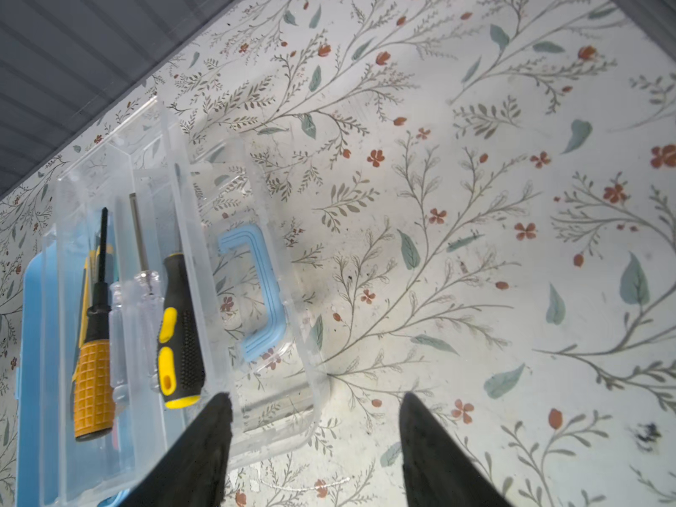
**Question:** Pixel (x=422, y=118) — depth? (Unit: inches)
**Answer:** 10.7 in

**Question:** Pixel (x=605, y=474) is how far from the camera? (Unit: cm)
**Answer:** 18.9 cm

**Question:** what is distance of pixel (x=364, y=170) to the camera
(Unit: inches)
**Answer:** 11.0 in

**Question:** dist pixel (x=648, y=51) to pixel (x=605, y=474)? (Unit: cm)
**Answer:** 27.4 cm

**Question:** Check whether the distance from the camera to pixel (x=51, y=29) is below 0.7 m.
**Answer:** Yes

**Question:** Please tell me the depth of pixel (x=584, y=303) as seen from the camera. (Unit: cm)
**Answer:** 20.8 cm

